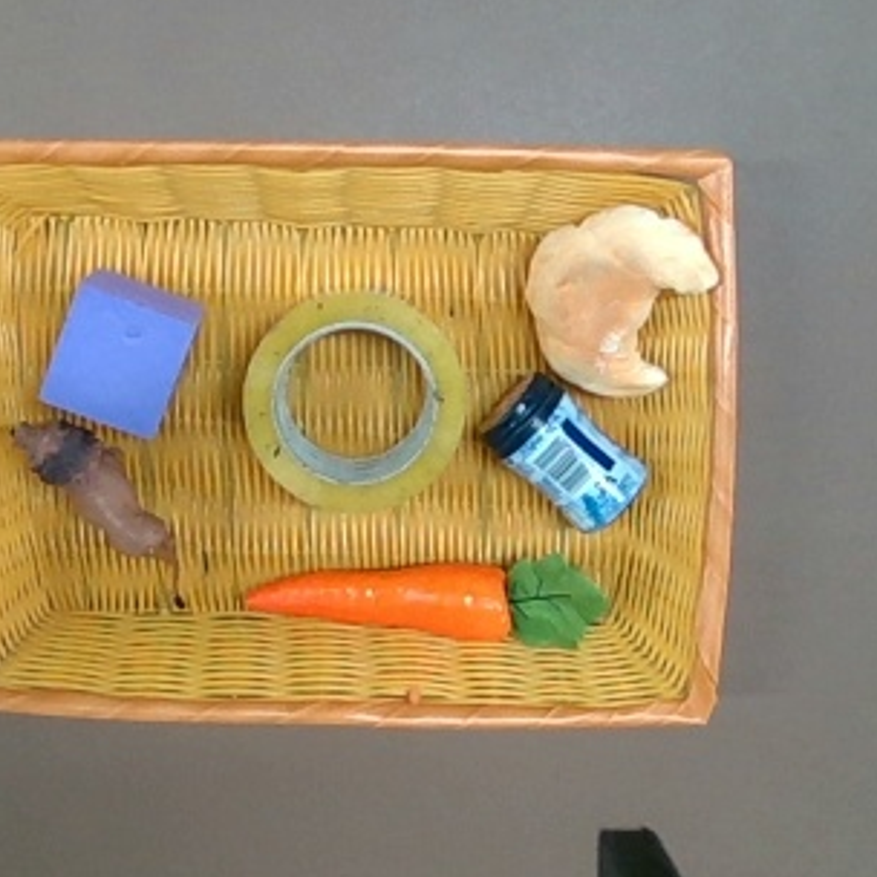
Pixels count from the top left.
Prompt: Numbering the items starting from the image's right edge, which gets number 1, the blue-labelled can at (535, 431) or the tape at (330, 480)?
Response: The blue-labelled can.

Prompt: If I put my fingers on the right side of the blue-labelled can at (535, 431), from the camera's view, are they between the blue-labelled can at (535, 431) and the tape at (330, 480)?
Response: No.

